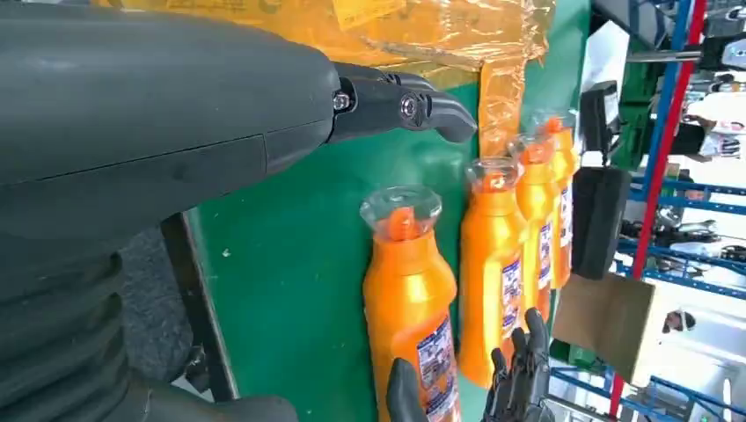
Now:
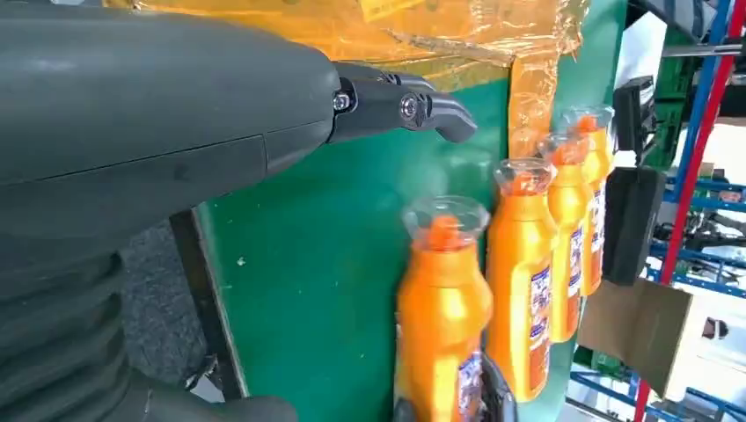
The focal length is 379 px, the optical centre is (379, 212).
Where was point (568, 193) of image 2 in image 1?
[536, 191]
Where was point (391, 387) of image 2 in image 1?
[370, 375]
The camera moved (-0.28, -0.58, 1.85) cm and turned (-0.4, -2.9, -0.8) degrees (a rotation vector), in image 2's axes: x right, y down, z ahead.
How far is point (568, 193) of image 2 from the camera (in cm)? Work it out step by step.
In image 1: (536, 191)
Lens distortion: small
With the camera's turn undone = (536, 191) rotated by (0.4, 2.9, 0.8) degrees = (559, 190)
Shift in x = 559 - 568 = -9 px, too small to triangulate
Depth ≈ 47.0 cm
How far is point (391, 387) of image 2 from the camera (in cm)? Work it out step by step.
In image 1: (370, 375)
Lens distortion: small
With the camera's turn undone = (370, 375) rotated by (0.4, 2.9, 0.8) degrees = (387, 372)
Shift in y = 372 - 387 = -15 px
Pixels from centre = 372 - 212 = 160 px
Depth = (focal length · move down - pixels from centre · move ahead) / shift = (379 · (-0.58) - 160 · 1.85) / (-15) = (-219.82 - 296) / (-15) = -515.82 / (-15) = 34.4 cm
